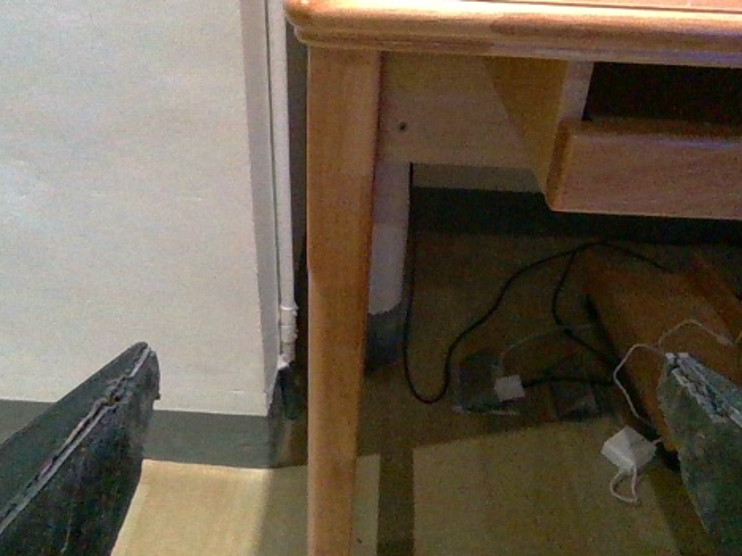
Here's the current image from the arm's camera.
From the end effector fingertips to the desk leg @ column 343, row 78 it is 26 centimetres.
